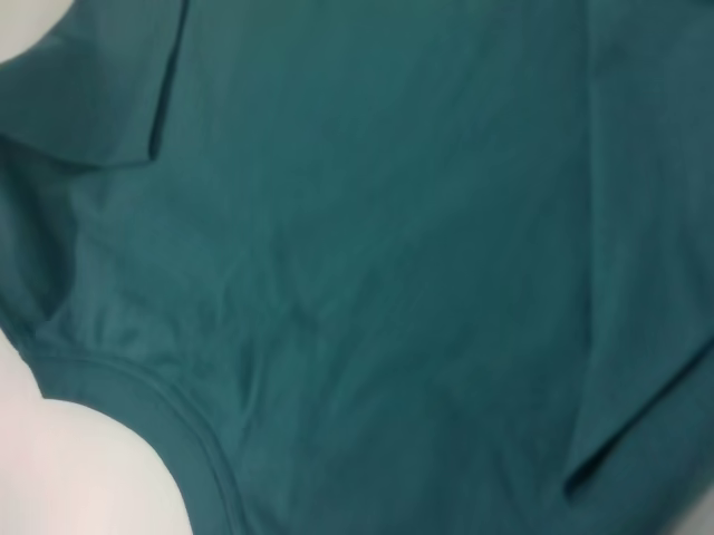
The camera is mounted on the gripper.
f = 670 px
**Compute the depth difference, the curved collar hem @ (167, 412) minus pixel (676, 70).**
0.095 m

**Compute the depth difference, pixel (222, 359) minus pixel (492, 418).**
0.075 m

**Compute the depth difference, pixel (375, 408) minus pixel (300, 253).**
-0.045 m

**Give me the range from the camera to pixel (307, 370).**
0.271 m

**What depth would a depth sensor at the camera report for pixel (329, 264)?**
0.283 m

